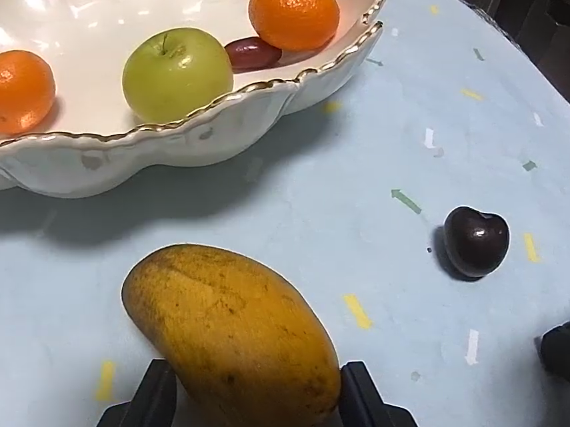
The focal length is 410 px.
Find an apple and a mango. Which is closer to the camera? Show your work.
Apple: at (181, 67), depth ≈ 14.8 cm
Mango: at (245, 344), depth ≈ 10.4 cm
Compare the depths: 10.4 < 14.8
Closer: mango
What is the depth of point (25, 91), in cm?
15.8
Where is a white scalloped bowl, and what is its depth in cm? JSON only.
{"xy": [78, 1], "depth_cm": 23.6}
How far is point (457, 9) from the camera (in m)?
0.268
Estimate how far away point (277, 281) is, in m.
0.119
